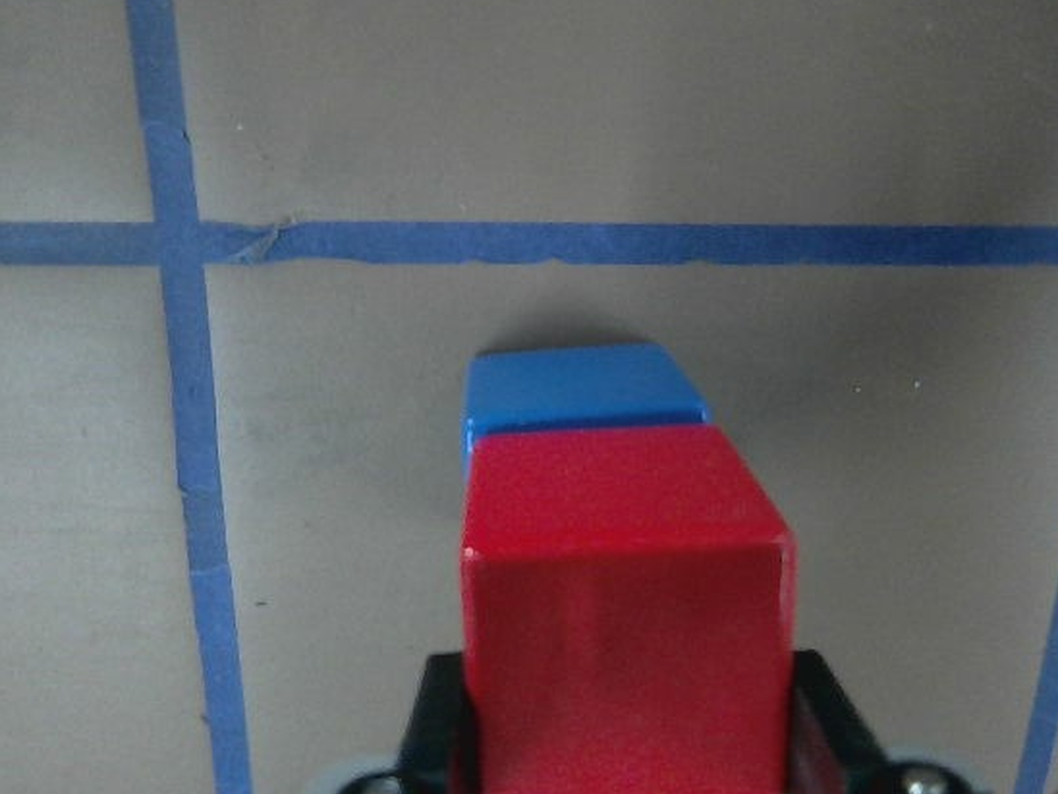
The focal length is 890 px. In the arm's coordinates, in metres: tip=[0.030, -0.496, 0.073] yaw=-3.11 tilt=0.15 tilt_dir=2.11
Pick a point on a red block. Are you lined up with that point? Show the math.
Red block: pixel (620, 648)
Going straight down, the gripper lands at: (624, 706)
Gap right in the image: about -0.003 m
Gap up in the image: about 0.025 m
Image right, in the arm's axes = (cos(yaw), sin(yaw)) = (cos(-3.11), sin(-3.11)) = (-1.000, -0.032)
Image up, in the arm's axes = (-sin(yaw), cos(yaw)) = (0.032, -1.000)
Move = gap right * image right + gap up * image up = -0.003 * (-1.000, -0.032) + 0.025 * (0.032, -1.000) = (0.004, -0.025) m
Goal = tip + move = (0.030, -0.496) + (0.004, -0.025) = (0.034, -0.521) m
Length of the move = sqrt(0.004^2 + (-0.025)^2) = 0.025 m
Lined up (within 0.02 m)? 0.025 >= 0.02, so no
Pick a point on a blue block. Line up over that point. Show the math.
Blue block: pixel (582, 393)
Going straight down, the gripper lands at: (624, 706)
Gap right in the image: about -0.002 m
Gap up in the image: about 0.048 m
Image right, in the arm's axes = (cos(yaw), sin(yaw)) = (cos(-3.11), sin(-3.11)) = (-1.000, -0.032)
Image up, in the arm's axes = (-sin(yaw), cos(yaw)) = (0.032, -1.000)
Move = gap right * image right + gap up * image up = -0.002 * (-1.000, -0.032) + 0.048 * (0.032, -1.000) = (0.004, -0.048) m
Goal = tip + move = (0.030, -0.496) + (0.004, -0.048) = (0.034, -0.544) m
Length of the move = sqrt(0.004^2 + (-0.048)^2) = 0.048 m
Already lined up (within 0.02 m)? 0.048 >= 0.02, so no
